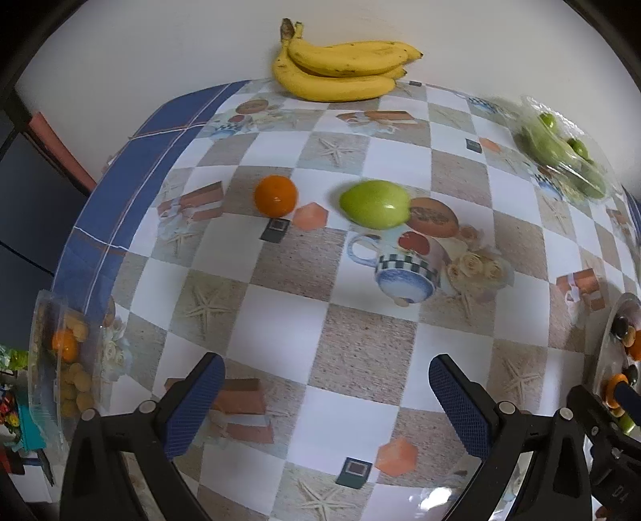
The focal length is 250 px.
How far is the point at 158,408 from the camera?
0.200ft

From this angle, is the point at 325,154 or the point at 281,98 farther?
the point at 281,98

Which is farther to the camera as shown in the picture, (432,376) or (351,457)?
(351,457)

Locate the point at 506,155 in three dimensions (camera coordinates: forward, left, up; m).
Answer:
(0.216, -0.227, 0.159)

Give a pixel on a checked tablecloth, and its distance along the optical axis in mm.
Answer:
(360, 320), 176 mm

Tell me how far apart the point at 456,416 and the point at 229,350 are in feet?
0.532

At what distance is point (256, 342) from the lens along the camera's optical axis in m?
0.178

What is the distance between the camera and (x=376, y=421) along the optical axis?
0.149 m

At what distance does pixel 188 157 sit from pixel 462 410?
37.6cm

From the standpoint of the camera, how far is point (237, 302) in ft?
0.624

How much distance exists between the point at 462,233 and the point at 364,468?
20.5cm

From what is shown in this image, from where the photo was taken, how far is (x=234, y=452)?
0.487 ft

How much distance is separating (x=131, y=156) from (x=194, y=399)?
489 millimetres

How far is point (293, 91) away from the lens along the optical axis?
0.266 m

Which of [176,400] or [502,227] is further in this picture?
[502,227]

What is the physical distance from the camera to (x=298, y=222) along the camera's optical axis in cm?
20.8

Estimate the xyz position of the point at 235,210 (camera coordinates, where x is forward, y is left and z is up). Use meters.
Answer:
(0.222, 0.087, 0.069)

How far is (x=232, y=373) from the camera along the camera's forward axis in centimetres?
17.1
